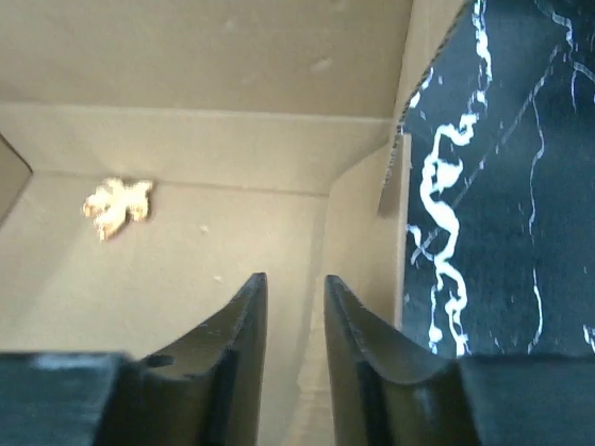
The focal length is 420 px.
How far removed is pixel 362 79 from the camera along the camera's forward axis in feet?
0.573

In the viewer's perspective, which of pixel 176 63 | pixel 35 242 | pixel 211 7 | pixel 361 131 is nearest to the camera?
pixel 211 7

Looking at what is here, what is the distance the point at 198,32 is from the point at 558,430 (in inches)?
6.87

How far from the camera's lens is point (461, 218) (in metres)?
0.250

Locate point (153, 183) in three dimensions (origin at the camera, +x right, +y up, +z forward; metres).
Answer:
(-0.096, 0.026, 0.280)

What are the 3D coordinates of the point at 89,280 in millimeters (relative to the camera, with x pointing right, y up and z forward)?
(-128, -35, 255)

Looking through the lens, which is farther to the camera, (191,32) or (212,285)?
(212,285)

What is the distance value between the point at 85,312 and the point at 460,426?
0.843ft

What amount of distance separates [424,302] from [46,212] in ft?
0.831

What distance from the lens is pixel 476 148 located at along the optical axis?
26.2 cm

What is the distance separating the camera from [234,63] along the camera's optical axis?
0.179 m

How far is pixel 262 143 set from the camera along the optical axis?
0.745ft

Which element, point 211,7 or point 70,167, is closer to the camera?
point 211,7

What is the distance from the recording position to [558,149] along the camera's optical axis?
0.254 metres

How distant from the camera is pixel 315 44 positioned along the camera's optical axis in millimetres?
163

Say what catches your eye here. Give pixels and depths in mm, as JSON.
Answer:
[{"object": "scrap", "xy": [117, 205], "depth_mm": 271}]

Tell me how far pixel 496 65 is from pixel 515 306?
0.523 feet

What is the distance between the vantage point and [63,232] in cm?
27.3
